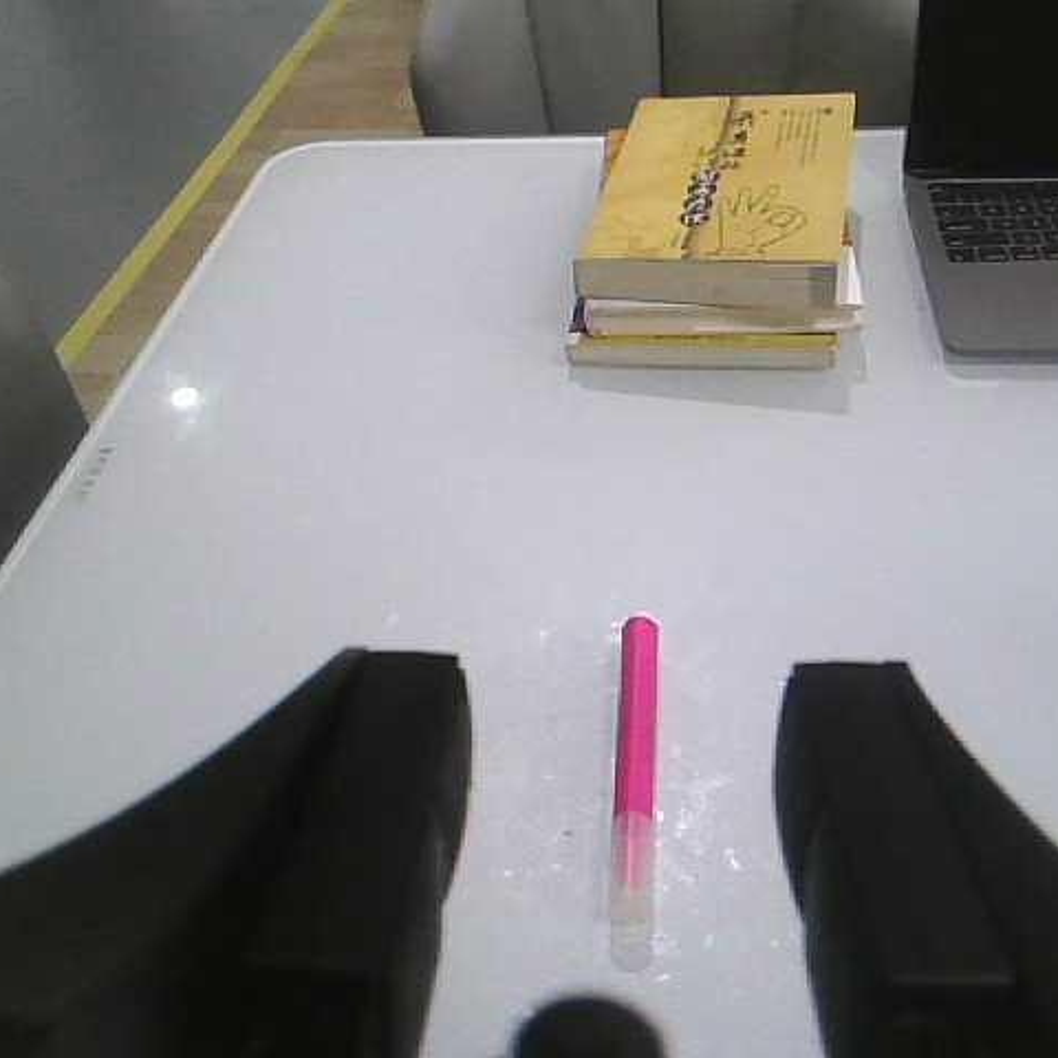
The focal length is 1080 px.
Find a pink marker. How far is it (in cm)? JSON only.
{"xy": [631, 887], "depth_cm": 39.0}
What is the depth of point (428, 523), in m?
0.537
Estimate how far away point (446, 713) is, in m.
0.104
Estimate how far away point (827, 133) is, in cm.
68.2
